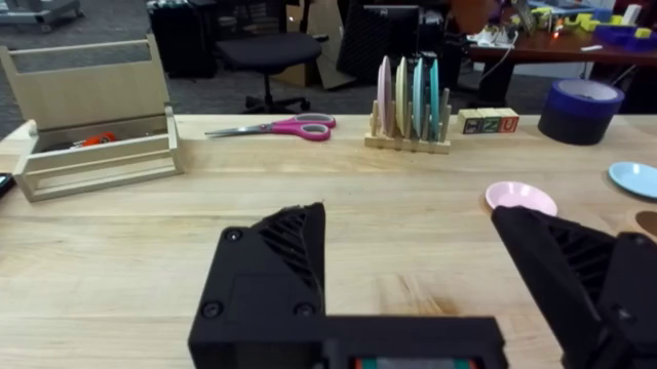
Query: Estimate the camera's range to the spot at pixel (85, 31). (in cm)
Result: approx. 387.4 centimetres
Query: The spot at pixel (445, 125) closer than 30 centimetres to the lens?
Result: no
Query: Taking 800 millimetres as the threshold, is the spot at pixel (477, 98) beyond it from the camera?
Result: yes
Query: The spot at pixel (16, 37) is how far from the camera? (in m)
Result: approx. 3.666 metres
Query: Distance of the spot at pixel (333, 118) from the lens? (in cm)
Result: approx. 62.4 centimetres
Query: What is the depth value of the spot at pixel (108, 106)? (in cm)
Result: approx. 54.8 centimetres
